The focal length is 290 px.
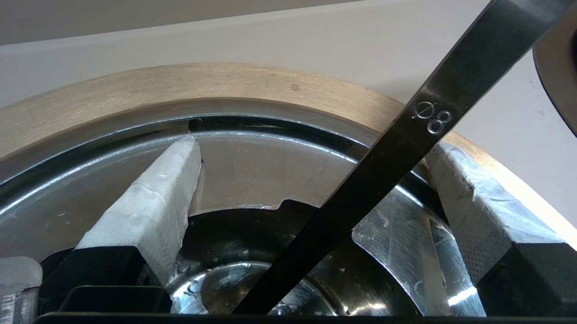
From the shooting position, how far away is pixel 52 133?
0.123 meters

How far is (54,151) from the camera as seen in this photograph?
4.75 inches

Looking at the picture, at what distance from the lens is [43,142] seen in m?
0.121

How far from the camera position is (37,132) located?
0.122 metres

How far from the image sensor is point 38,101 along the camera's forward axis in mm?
130

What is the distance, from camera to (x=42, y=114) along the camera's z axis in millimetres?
127

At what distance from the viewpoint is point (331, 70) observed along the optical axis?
7.67 inches
